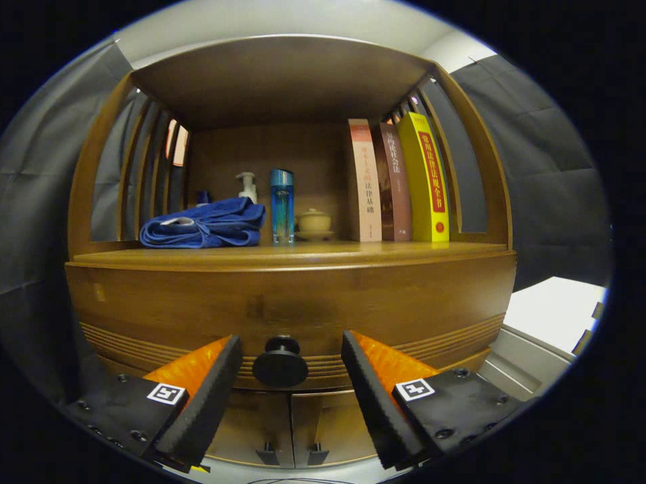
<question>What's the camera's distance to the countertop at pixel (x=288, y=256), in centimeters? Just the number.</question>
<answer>18.2</answer>
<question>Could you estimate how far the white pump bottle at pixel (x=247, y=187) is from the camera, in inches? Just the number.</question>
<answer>19.5</answer>
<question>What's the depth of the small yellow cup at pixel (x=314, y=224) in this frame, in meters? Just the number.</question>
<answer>0.474</answer>
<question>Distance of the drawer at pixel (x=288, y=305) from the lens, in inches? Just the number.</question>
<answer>6.8</answer>
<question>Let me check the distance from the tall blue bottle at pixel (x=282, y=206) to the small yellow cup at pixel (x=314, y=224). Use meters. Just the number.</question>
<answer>0.090</answer>
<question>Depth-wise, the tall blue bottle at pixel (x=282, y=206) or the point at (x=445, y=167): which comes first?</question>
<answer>point at (x=445, y=167)</answer>
